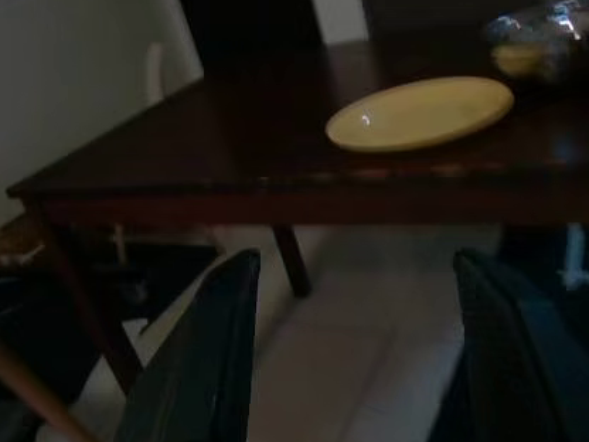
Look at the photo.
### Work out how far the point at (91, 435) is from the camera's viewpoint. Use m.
From where the picture was taken, the point at (91, 435) is about 1.100m away.

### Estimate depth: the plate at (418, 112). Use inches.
Along the camera's viewing axis, the plate at (418, 112) is 25.7in out.

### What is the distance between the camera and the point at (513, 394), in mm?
The camera sees the point at (513, 394) at a depth of 78mm.

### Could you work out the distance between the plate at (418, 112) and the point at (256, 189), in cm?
The segment joining the plate at (418, 112) and the point at (256, 189) has a length of 20.4cm.

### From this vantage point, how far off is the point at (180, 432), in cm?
The estimated depth of the point at (180, 432) from the camera is 6.7cm.

